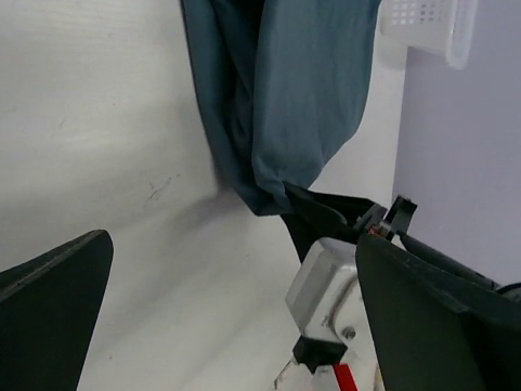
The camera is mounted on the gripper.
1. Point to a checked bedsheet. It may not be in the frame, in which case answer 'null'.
null
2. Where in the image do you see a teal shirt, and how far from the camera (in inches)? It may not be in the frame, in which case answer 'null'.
(286, 66), 12.1 inches
